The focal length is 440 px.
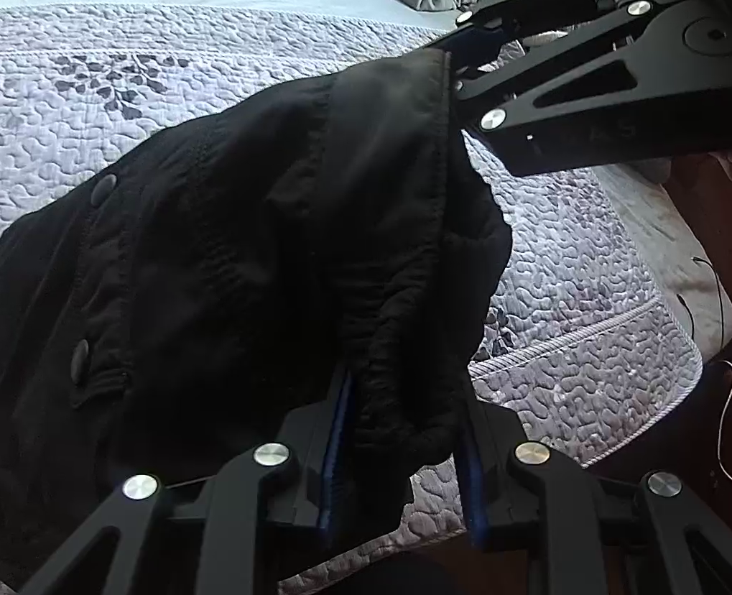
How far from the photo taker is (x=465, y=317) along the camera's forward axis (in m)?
0.11

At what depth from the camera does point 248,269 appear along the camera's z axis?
0.405 ft

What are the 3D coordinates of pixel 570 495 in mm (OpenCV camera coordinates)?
(36, 37, 69)

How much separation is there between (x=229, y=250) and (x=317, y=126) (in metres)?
0.04

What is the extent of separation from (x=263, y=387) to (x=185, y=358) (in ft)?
0.08

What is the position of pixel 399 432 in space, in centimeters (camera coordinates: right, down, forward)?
(0.8, 3.2, 10.1)

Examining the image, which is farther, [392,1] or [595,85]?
[392,1]

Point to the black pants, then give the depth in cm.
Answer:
(228, 284), 12.5 cm

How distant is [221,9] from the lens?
23.02 inches

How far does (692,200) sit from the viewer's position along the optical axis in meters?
0.94

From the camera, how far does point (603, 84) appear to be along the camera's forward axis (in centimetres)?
8.6

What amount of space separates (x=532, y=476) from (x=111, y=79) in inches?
22.84

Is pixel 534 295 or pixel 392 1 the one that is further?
pixel 392 1

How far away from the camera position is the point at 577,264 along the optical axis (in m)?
0.60

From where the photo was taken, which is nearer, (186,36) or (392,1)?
(186,36)

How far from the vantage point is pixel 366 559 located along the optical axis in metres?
0.31

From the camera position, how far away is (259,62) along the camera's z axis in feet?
1.80

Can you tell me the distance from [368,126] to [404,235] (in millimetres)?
36

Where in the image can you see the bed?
(580,342)
